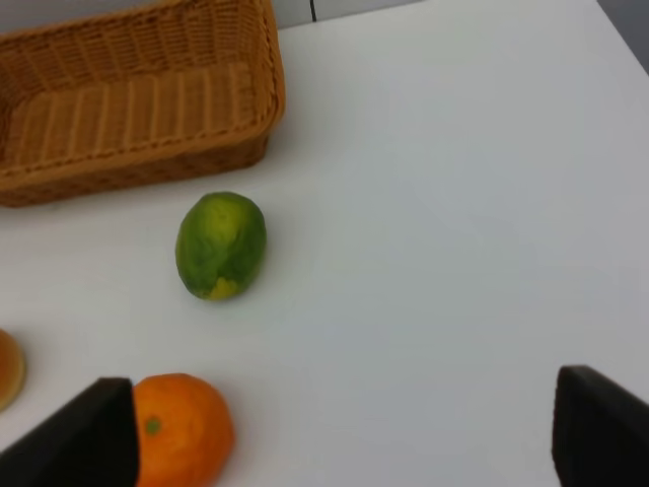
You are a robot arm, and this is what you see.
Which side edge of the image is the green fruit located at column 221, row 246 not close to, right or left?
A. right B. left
A
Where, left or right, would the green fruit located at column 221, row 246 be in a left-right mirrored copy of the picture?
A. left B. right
B
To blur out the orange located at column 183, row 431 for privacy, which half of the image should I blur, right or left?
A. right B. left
B
